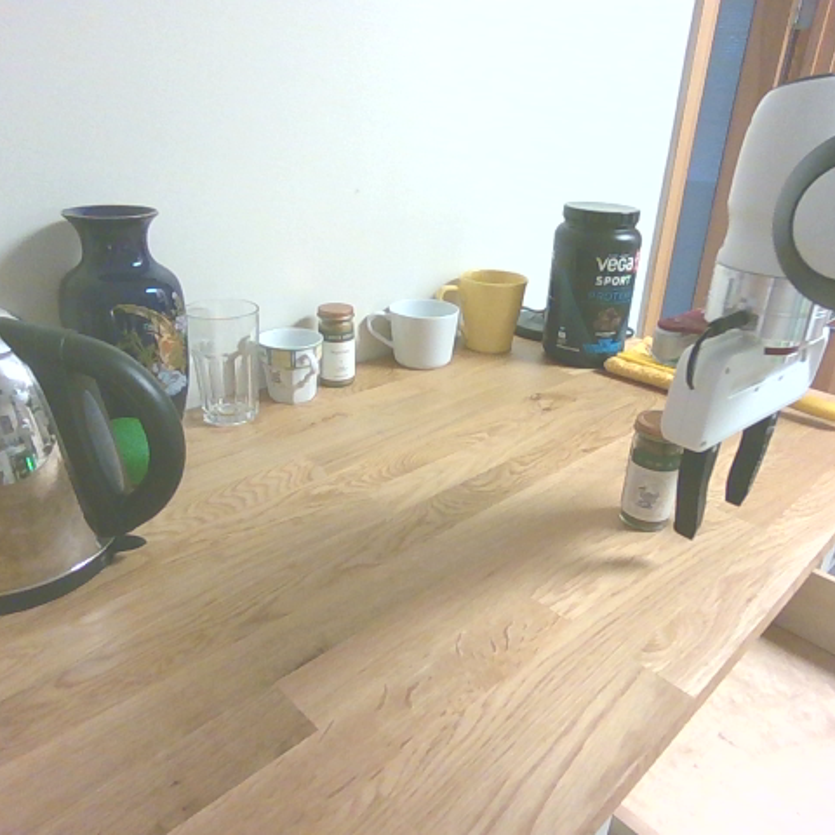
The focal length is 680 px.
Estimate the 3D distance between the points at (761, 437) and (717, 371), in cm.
16.1
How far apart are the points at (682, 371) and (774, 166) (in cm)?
15.0
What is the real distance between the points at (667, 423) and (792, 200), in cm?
17.9
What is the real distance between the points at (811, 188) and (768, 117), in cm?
12.3
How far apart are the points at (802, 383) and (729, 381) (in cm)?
14.8
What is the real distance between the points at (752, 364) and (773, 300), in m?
0.049
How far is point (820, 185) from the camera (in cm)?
36.4
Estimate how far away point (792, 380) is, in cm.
56.9
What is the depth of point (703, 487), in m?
0.544
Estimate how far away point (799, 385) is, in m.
0.584
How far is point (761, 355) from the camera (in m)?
0.508
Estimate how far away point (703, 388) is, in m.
0.479
